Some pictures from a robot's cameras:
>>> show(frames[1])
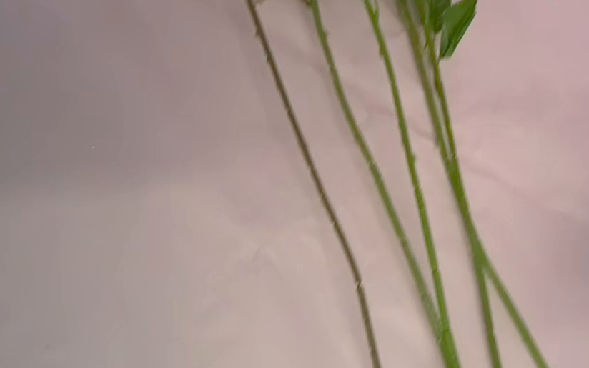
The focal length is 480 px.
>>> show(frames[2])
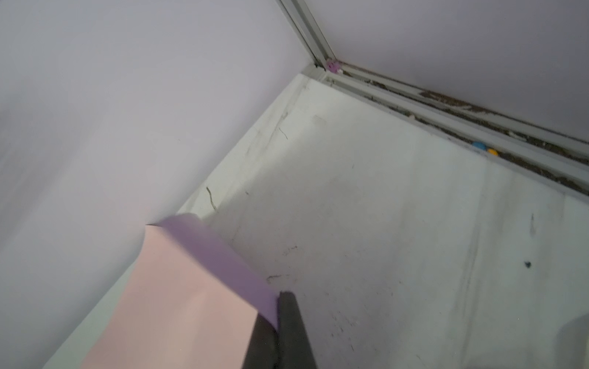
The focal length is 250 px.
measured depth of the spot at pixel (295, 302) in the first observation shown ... 30.0 cm
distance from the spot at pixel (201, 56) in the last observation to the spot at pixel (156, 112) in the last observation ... 12.0 cm
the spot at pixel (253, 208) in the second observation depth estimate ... 37.8 cm
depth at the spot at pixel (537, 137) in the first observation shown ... 36.2 cm
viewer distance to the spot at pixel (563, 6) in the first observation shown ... 40.3 cm
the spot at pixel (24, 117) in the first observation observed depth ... 30.4 cm
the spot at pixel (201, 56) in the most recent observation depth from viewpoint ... 39.6 cm
